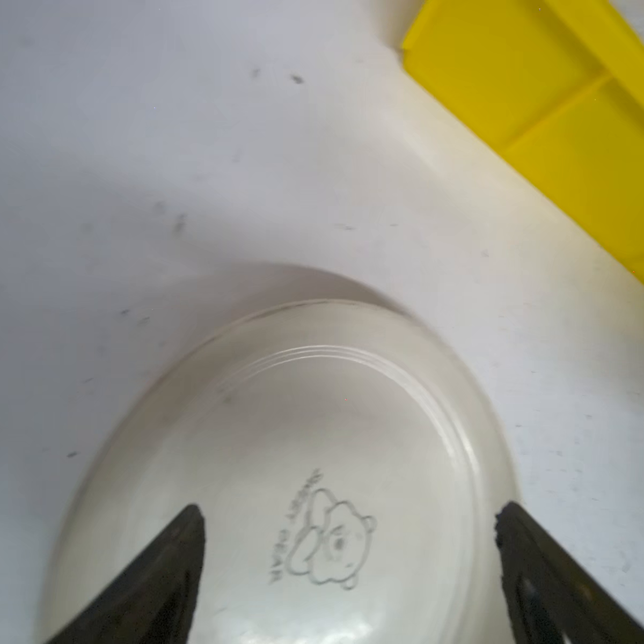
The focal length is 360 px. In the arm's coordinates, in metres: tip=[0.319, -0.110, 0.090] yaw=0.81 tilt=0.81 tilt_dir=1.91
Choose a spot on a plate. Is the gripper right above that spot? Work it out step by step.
Plate: pixel (309, 423)
Where the gripper would land: (270, 475)
Gap right in the image ≈ 0.019 m
Gap up in the image ≈ 0.021 m
Image right, in the arm's axes = (cos(yaw), sin(yaw)) = (cos(0.81), sin(0.81)) = (0.689, 0.724)
Image up, in the arm's axes = (-sin(yaw), cos(yaw)) = (-0.724, 0.689)
Move = gap right × image right + gap up × image up = 0.019 × (0.689, 0.724) + 0.021 × (-0.724, 0.689) = (-0.002, 0.028) m
Goal = tip + move = (0.319, -0.110) + (-0.002, 0.028) = (0.317, -0.082) m
Distance to move = √((-0.002)² + 0.028²) = 0.028 m
Lined up (within 0.02 m)? 0.028 ≥ 0.02, so no
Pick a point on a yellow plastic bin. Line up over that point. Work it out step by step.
Yellow plastic bin: pixel (617, 167)
Where the gripper would land: (270, 475)
Gap right in the image ≈ 0.209 m
Gap up in the image ≈ 0.170 m
Image right, in the arm's axes = (cos(yaw), sin(yaw)) = (cos(0.81), sin(0.81)) = (0.689, 0.724)
Image up, in the arm's axes = (-sin(yaw), cos(yaw)) = (-0.724, 0.689)
Move = gap right × image right + gap up × image up = 0.209 × (0.689, 0.724) + 0.170 × (-0.724, 0.689) = (0.021, 0.268) m
Goal = tip + move = (0.319, -0.110) + (0.021, 0.268) = (0.340, 0.158) m
Distance to move = √(0.021² + 0.268²) = 0.269 m
Already lined up (within 0.02 m)? 0.269 ≥ 0.02, so no
